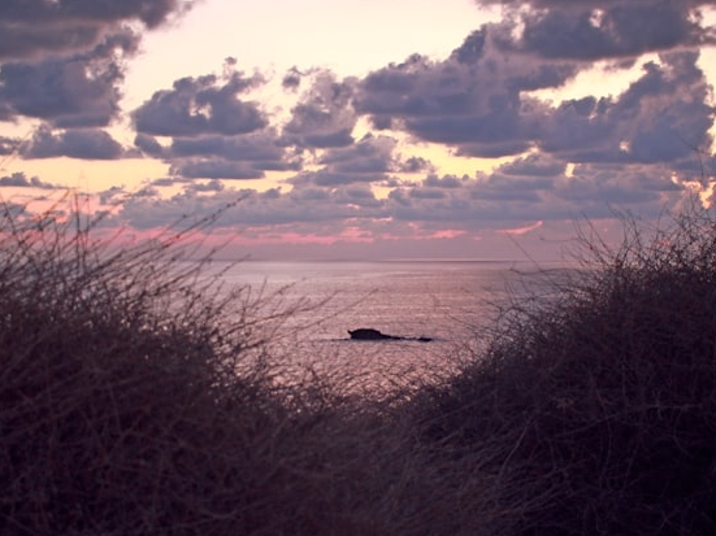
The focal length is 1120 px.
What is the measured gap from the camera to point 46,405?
13.6ft

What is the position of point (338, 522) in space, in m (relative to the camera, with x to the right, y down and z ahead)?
(-0.08, 1.06, 4.65)

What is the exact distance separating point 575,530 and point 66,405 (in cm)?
506

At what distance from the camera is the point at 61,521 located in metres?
4.08

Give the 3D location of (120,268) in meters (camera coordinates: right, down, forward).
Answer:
(-1.09, 0.00, 5.14)

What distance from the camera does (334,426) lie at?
558 cm

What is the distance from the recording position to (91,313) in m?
4.79

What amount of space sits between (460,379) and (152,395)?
595 cm

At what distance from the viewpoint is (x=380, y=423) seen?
714 centimetres

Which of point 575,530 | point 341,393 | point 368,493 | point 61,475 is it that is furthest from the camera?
point 575,530

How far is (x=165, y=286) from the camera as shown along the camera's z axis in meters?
5.21

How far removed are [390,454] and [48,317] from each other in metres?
2.21

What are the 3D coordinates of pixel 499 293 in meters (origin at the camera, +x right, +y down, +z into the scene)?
(1.58, 0.29, 12.52)

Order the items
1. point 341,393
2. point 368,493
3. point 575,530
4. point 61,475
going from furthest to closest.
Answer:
1. point 575,530
2. point 341,393
3. point 368,493
4. point 61,475

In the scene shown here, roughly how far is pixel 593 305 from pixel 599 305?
8 centimetres

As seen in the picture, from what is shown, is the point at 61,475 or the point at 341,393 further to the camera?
the point at 341,393

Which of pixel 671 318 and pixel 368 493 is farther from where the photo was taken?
pixel 671 318

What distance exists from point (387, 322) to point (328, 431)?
3598 centimetres

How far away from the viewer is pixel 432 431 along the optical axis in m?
9.86

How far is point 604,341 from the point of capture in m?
9.13

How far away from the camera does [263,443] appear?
465 centimetres

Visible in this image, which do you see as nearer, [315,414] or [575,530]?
[315,414]

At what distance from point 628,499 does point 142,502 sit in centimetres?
506
